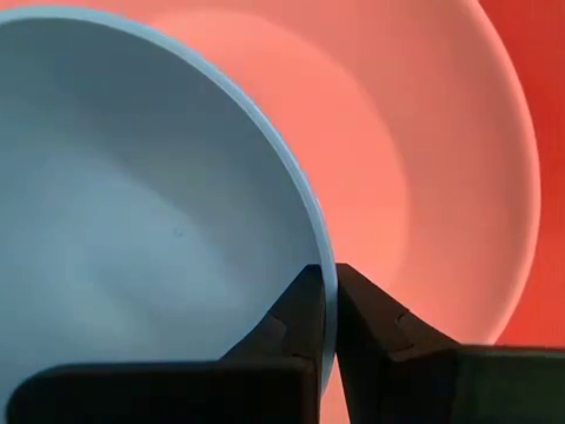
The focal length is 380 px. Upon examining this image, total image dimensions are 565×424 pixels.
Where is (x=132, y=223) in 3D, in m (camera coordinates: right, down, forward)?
(-0.052, 0.004, 0.134)

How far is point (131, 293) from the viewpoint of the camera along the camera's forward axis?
0.457 ft

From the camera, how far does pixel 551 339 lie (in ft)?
0.520

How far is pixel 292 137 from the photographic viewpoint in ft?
0.529

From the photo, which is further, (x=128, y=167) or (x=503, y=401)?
(x=128, y=167)

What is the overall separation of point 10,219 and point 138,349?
2.44 inches

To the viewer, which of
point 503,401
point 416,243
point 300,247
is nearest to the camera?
point 503,401

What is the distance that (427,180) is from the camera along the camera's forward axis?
15.1 cm

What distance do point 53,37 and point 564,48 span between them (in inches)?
6.02

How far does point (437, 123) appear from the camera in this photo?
5.58 inches

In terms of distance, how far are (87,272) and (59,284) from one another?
10 millimetres

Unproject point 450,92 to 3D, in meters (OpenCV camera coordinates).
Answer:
(0.061, -0.043, 0.137)

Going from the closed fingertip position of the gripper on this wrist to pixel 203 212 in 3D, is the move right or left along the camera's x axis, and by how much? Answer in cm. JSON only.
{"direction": "left", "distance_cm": 3.9}

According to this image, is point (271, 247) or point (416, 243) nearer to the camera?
point (271, 247)

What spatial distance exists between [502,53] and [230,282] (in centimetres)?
12.1

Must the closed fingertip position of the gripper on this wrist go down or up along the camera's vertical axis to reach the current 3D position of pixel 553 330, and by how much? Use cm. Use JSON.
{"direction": "down", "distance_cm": 3.0}

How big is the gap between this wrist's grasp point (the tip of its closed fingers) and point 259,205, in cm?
3.0

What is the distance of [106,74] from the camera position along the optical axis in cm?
10.6

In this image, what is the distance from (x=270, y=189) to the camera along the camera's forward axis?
0.371ft

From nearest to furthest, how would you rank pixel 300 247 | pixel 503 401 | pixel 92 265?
pixel 503 401 → pixel 300 247 → pixel 92 265

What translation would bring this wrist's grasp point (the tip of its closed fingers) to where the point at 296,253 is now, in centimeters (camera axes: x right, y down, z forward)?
(-0.8, -0.7, 0.6)

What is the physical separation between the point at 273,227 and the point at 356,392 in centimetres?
5.6

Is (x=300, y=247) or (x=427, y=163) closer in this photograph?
(x=300, y=247)

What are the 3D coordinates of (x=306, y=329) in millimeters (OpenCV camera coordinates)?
(4, 21, 67)

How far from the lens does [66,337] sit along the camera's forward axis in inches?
5.37

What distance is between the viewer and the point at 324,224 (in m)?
0.095

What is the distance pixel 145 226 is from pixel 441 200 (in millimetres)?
114
